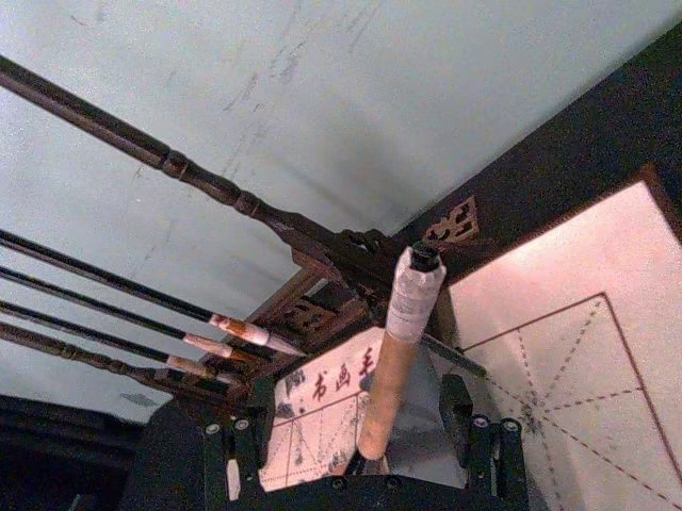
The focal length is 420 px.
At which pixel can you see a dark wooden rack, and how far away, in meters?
(283, 221), 0.233 meters

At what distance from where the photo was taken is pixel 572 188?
0.257 meters

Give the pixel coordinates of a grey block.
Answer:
(426, 410)

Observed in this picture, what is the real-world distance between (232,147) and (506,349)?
0.824 feet

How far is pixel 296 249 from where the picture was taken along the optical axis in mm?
244

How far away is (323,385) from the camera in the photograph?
39.1cm

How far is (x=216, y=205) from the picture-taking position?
15.50 inches

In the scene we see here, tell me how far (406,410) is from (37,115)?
34.4cm

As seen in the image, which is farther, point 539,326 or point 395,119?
point 395,119

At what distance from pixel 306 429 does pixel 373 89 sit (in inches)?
11.67

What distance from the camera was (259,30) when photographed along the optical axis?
0.867ft

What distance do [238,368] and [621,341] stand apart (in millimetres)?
290

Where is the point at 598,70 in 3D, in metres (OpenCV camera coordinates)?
(0.172, -0.123, 0.276)

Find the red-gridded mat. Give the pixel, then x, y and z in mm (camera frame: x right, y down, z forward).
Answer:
(565, 350), at (118, 50, 217)

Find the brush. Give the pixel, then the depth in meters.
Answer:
(391, 362), 0.153 meters

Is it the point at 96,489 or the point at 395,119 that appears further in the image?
the point at 96,489

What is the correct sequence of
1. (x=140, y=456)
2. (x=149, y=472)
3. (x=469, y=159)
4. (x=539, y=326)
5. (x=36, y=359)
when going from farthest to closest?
(x=140, y=456) > (x=149, y=472) > (x=36, y=359) > (x=469, y=159) > (x=539, y=326)

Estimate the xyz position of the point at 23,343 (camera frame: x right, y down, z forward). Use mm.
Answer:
(-260, 72, 343)

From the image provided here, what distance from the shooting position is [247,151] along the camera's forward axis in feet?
1.122

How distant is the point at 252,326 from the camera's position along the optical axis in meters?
0.303

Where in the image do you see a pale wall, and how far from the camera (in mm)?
(351, 96), 299 mm

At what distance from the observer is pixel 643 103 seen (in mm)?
242
